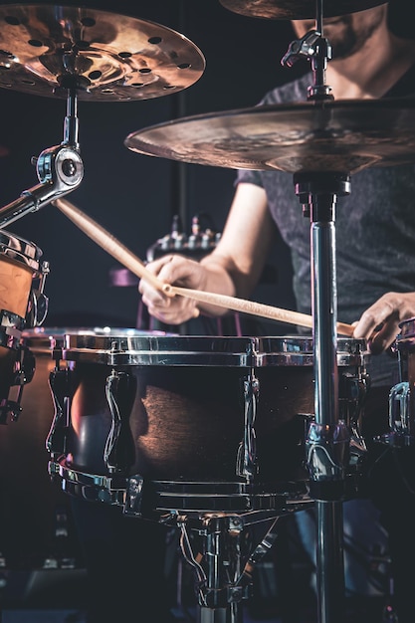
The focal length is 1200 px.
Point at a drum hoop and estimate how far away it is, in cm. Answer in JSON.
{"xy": [199, 350], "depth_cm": 141.3}
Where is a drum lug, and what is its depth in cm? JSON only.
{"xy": [249, 431], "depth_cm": 141.0}
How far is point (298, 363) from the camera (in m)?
1.442
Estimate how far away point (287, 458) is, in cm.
143.4
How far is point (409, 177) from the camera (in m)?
1.924
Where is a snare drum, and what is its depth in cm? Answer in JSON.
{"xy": [185, 419], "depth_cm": 142.8}
